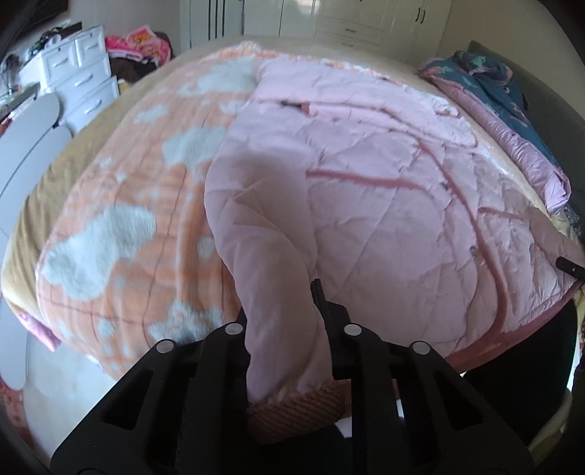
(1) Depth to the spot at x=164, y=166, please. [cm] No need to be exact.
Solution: 23 centimetres
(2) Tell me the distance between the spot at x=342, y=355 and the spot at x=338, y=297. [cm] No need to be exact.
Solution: 8 centimetres
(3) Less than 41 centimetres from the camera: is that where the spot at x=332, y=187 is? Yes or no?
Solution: yes
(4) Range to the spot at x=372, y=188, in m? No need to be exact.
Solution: 0.20 metres
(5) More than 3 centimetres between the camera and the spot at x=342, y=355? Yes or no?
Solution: yes
